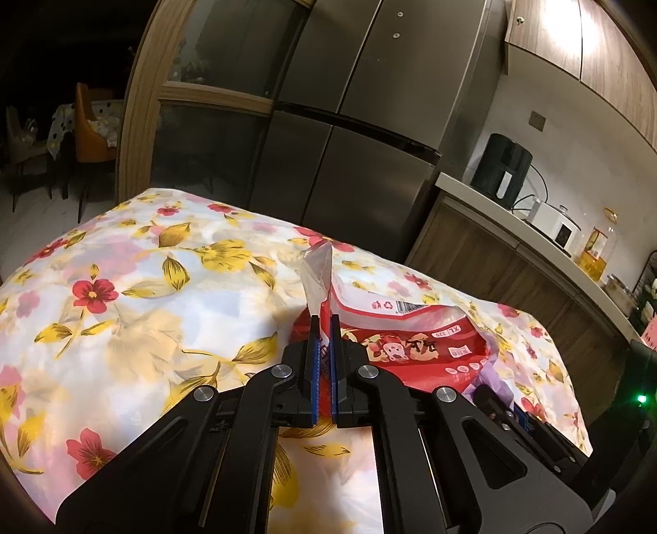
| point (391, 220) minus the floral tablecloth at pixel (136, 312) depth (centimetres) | 59.5 |
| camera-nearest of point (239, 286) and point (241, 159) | point (239, 286) |
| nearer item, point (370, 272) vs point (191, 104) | point (370, 272) |
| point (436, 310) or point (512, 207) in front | point (436, 310) |
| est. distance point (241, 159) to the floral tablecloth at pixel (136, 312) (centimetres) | 107.7 |
